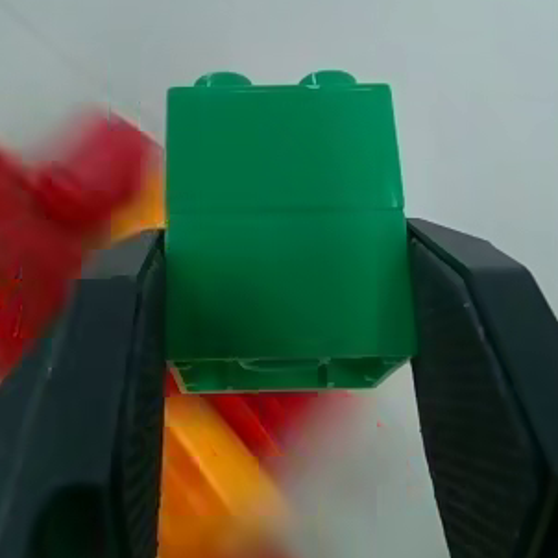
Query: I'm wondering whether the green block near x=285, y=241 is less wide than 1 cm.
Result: nope
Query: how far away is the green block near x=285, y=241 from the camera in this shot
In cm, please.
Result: 9.3 cm
